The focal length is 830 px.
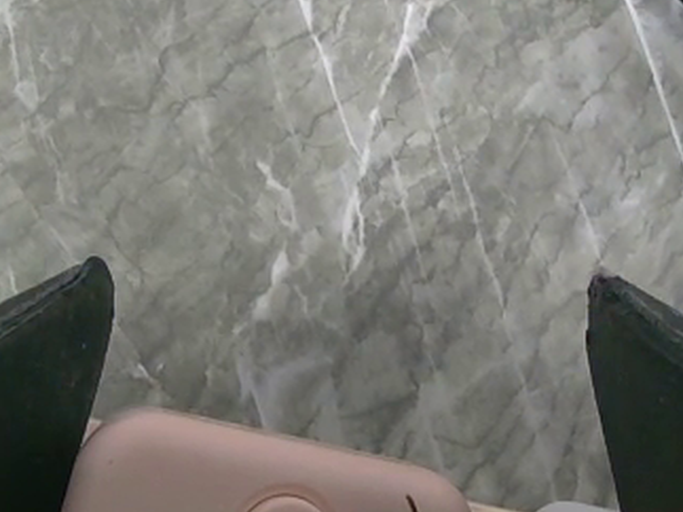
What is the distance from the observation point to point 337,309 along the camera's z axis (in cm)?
21.3

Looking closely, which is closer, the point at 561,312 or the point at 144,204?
the point at 144,204

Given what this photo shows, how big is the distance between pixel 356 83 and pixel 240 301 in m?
0.07

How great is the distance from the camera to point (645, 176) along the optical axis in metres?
0.24

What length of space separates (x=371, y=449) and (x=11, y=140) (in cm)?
11.5

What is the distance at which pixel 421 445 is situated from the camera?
0.21m

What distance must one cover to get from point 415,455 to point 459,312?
0.127 feet

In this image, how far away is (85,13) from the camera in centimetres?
21.1

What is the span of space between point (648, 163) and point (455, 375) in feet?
0.30

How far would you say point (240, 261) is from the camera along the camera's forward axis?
0.21m

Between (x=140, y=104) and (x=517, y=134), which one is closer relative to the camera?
(x=140, y=104)

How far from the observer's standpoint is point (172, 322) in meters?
0.20

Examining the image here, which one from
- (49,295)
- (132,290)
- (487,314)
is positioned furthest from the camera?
(487,314)

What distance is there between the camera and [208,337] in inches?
8.04

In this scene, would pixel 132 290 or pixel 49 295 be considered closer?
pixel 49 295

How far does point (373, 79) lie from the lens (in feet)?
0.75

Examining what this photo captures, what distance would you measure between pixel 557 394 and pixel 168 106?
12.8cm

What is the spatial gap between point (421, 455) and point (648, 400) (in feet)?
0.34

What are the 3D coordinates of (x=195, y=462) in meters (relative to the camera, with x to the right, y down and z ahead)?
(-0.018, 0.026, 0.107)

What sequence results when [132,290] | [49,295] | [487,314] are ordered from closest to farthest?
[49,295] → [132,290] → [487,314]

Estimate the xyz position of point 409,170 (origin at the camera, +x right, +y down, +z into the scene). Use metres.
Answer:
(0.019, -0.024, 0.226)

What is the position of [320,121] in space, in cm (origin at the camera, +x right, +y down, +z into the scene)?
(-0.6, -3.6, 22.2)

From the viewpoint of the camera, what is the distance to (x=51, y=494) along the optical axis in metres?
0.13
